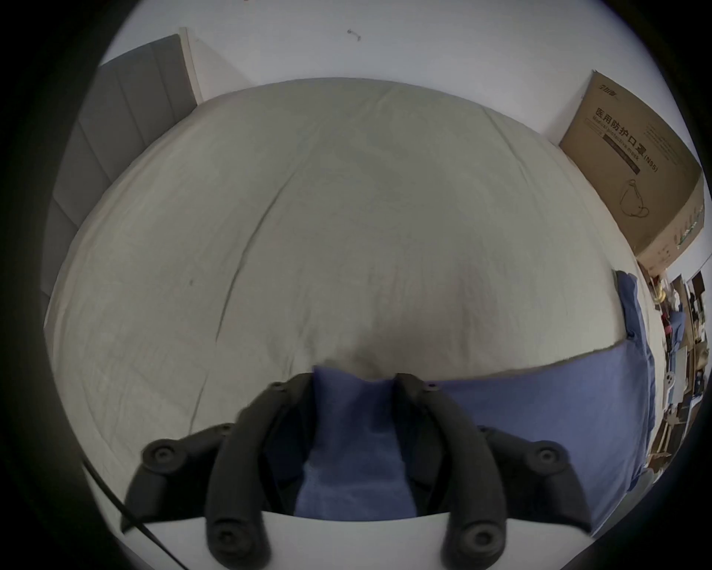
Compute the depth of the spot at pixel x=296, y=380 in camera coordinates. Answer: around 0.100 m
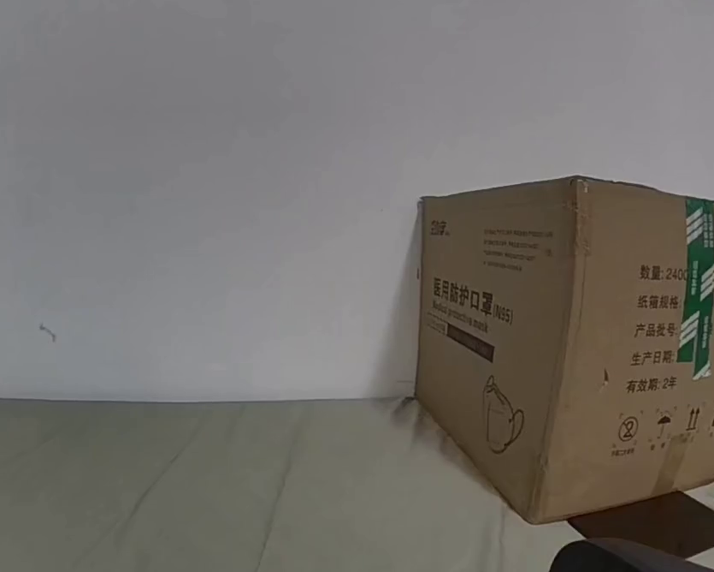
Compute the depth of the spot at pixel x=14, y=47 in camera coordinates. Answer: around 0.915 m
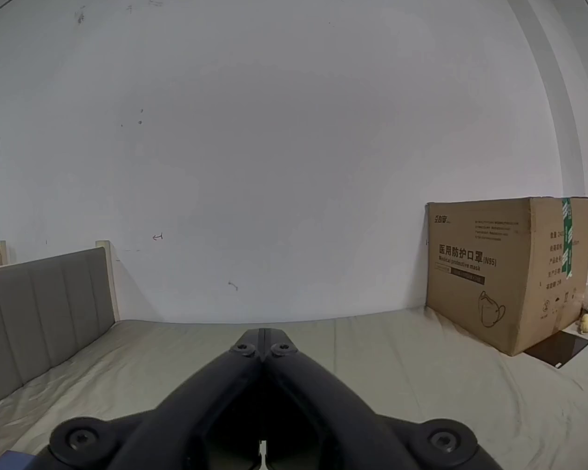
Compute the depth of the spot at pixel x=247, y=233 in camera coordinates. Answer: around 1.109 m
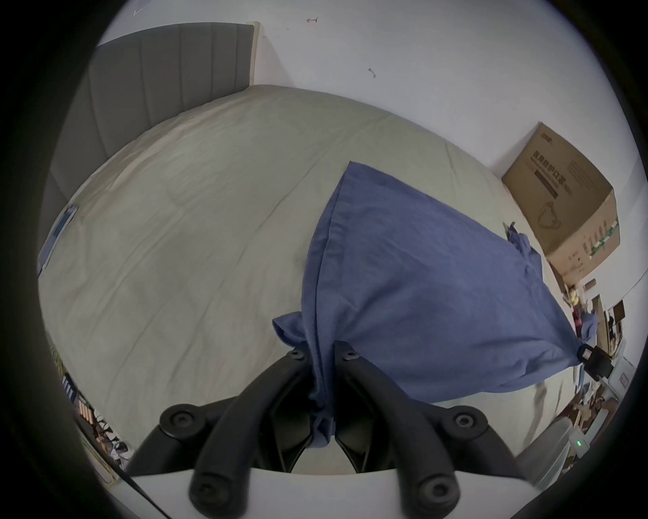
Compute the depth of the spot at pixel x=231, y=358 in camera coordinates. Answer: around 0.129 m
